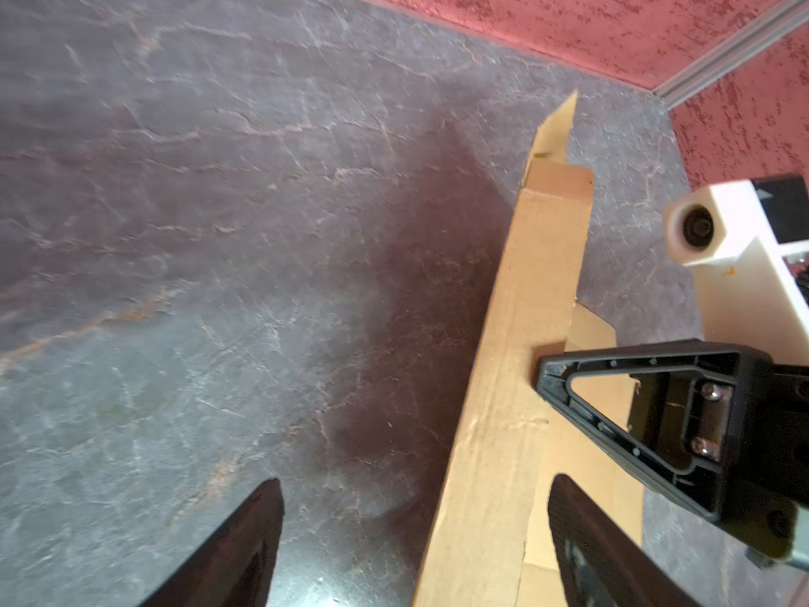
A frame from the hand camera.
[INFO] gripper centering move for the cardboard at pixel [488, 561]: Right by 3.2 cm, then down by 7.0 cm.
[INFO] axial distance tip to the cardboard at pixel [488, 561]: 2.2 cm.
